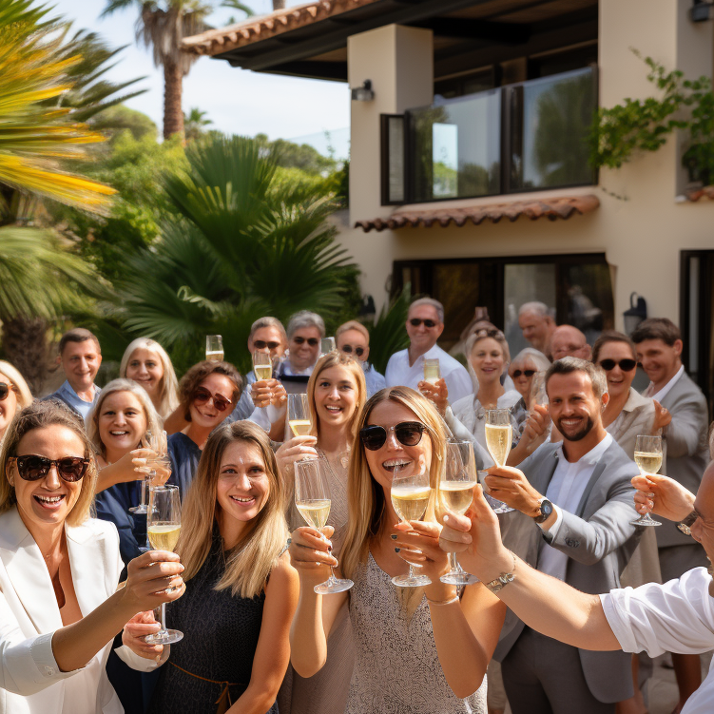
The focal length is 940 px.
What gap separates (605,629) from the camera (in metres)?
2.25

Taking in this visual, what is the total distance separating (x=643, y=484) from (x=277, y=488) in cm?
115

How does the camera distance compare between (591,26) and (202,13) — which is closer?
(591,26)

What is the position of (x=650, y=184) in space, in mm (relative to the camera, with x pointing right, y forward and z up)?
(3081, 9934, 1803)

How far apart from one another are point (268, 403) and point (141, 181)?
22.9 m

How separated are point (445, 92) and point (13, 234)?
301 inches

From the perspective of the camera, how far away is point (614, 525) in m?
3.36

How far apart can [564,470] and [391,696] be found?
1498 millimetres

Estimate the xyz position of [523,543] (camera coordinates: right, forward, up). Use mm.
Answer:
(665, 3750, -746)

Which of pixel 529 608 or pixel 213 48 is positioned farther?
pixel 213 48

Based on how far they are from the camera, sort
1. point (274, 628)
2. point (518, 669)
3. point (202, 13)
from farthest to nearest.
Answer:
point (202, 13)
point (518, 669)
point (274, 628)

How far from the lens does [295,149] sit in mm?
44584

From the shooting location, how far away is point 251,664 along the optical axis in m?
2.71

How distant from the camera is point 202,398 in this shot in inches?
184

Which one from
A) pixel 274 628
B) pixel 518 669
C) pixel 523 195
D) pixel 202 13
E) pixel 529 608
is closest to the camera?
pixel 529 608

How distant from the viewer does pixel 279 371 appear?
638cm

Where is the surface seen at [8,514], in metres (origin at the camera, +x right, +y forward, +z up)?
(-0.95, 2.54, -0.43)

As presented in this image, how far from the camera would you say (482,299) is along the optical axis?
1233 cm

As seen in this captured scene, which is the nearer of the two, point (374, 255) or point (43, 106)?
point (43, 106)

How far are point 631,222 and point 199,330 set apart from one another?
4761 mm

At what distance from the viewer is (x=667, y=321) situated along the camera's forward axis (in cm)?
553

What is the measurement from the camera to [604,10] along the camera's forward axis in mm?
10247

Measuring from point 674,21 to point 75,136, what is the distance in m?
6.48
